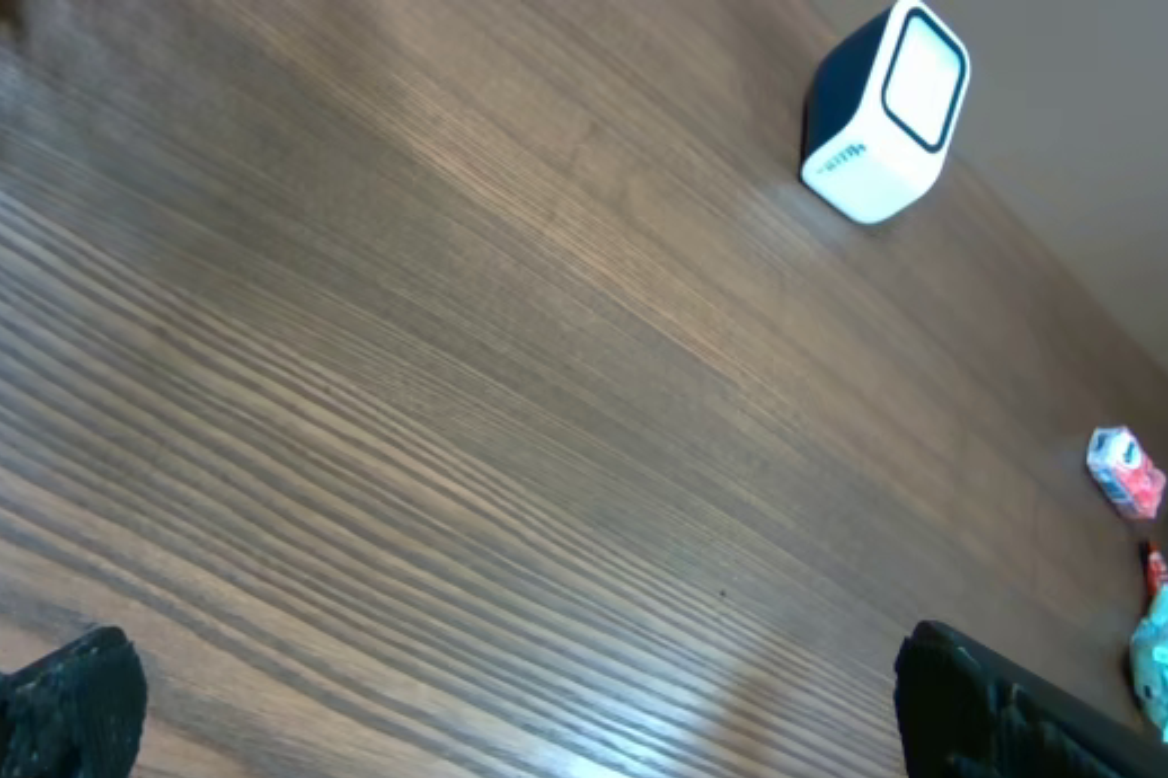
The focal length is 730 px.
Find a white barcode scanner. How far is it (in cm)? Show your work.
Location: (889, 86)
Endpoints: (813, 88), (953, 132)
Apparent size = √((953 - 813)² + (132 - 88)²) = 147 px
Actual size ≈ 10.1 cm
Depth = focal length · actual size / apparent size = 730 · 10.1 / 147 = 50.2 cm
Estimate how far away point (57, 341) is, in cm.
25.1
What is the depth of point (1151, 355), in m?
0.818
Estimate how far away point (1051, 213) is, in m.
0.706
